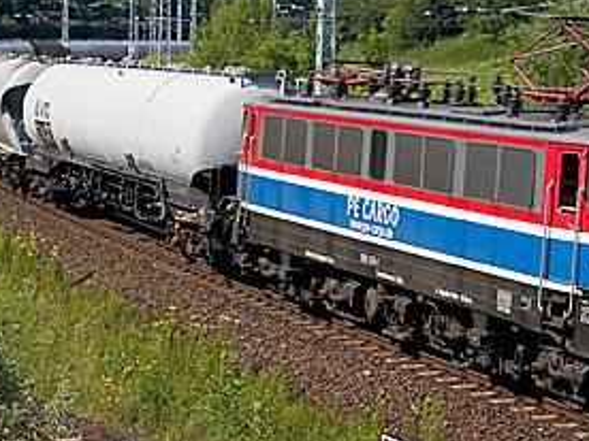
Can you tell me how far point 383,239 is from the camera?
2227cm

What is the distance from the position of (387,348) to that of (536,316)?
4004 millimetres

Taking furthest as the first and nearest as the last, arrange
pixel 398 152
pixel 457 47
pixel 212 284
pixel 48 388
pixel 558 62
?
pixel 457 47 → pixel 558 62 → pixel 212 284 → pixel 398 152 → pixel 48 388

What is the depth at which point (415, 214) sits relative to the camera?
2143cm

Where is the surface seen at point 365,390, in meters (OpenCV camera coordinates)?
(0.84, 2.01, 19.72)

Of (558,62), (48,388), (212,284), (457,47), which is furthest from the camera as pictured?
(457,47)

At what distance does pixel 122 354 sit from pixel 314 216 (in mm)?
4984

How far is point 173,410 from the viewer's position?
59.2ft

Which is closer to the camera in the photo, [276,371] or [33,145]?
[276,371]

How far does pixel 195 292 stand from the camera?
26193 millimetres

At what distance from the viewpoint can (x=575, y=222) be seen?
18.0 m

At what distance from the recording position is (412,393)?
1966 centimetres

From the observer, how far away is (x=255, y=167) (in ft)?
87.3

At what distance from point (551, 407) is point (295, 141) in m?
7.39

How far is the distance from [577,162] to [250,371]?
192 inches

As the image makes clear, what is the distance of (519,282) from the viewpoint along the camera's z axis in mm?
19002

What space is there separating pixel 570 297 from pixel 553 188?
121 centimetres

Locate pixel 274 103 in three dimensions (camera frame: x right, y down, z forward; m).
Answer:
(-0.32, -1.86, 26.43)

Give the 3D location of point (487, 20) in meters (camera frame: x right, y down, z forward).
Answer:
(6.52, -6.77, 56.29)

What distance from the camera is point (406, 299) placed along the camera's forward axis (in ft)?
72.5

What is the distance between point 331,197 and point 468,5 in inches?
1301

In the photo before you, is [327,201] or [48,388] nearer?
[48,388]

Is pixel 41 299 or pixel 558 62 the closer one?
pixel 41 299
